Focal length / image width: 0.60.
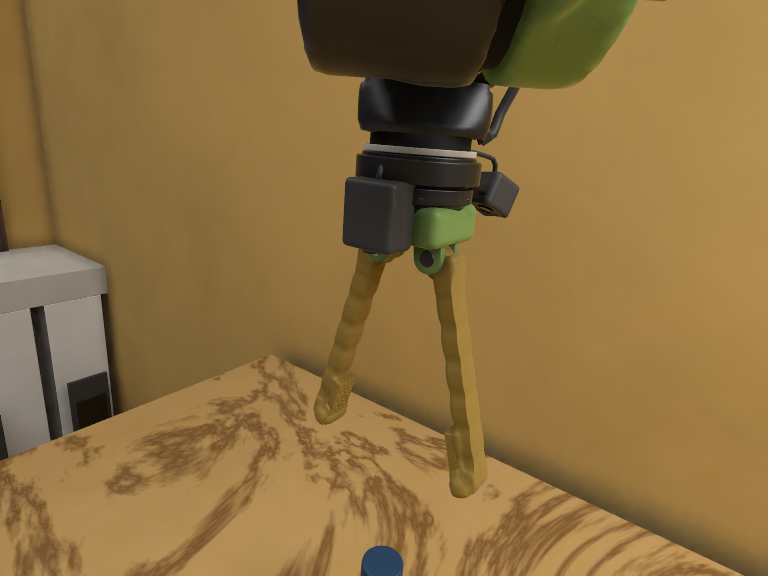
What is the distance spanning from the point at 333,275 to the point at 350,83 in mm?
305

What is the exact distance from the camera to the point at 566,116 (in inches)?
21.23

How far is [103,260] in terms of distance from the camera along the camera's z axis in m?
1.33

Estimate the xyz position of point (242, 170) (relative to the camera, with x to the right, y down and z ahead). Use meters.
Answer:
(-0.268, -0.223, 0.895)

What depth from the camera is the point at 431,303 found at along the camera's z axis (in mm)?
699

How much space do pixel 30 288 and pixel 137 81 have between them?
1.948ft

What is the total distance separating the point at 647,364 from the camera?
21.26 inches

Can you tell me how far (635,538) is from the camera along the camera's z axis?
53.3 centimetres

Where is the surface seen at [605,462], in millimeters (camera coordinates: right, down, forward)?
(278, 219, 591)

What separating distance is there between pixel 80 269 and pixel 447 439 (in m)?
1.33

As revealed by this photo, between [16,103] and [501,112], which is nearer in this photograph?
[501,112]

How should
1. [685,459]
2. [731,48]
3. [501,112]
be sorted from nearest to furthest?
[501,112] < [731,48] < [685,459]

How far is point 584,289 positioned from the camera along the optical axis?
1.854 feet

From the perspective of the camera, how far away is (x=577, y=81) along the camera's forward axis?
0.15 metres

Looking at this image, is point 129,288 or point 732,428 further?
point 129,288

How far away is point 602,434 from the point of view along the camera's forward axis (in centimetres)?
58.7

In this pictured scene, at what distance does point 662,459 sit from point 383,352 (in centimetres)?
40.7

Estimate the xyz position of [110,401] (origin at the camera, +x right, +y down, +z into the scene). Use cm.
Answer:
(-83.1, 34.5, 143.2)

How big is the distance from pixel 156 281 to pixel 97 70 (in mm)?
526

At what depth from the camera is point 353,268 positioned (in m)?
0.78

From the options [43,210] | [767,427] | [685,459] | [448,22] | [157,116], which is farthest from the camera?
[43,210]

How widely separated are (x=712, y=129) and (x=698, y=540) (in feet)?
1.50

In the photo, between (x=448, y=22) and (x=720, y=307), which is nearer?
(x=448, y=22)
